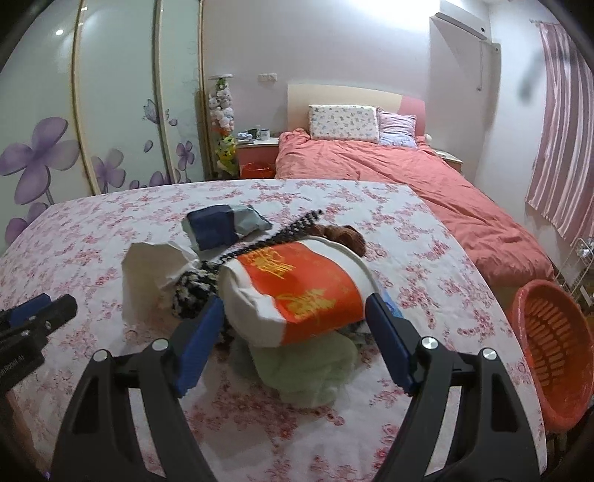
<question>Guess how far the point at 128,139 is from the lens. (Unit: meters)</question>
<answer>1.016 meters</answer>
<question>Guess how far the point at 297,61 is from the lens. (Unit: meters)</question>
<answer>1.735 meters</answer>
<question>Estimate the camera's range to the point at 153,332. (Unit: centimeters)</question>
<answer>17.5 centimeters</answer>
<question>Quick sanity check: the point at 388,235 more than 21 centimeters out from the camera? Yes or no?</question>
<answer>yes</answer>
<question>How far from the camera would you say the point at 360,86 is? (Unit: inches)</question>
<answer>73.6 inches</answer>
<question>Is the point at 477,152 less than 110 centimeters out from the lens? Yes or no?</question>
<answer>no</answer>
